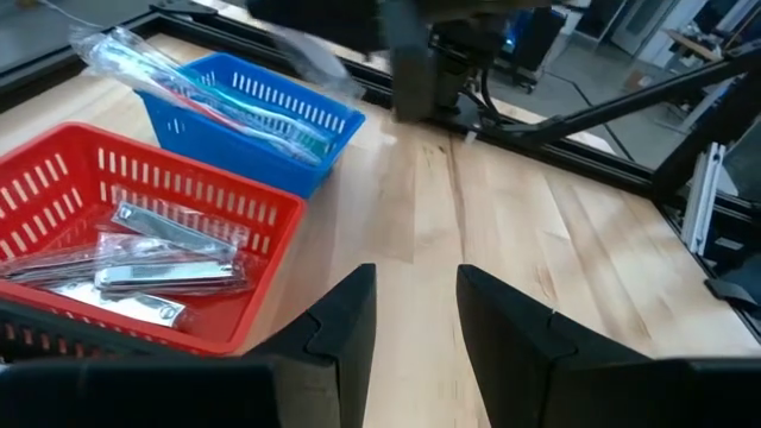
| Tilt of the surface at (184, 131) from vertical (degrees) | 3° |
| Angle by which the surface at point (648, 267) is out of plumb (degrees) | 90° |
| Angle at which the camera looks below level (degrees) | 39° |
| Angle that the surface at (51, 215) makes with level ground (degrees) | 74° |
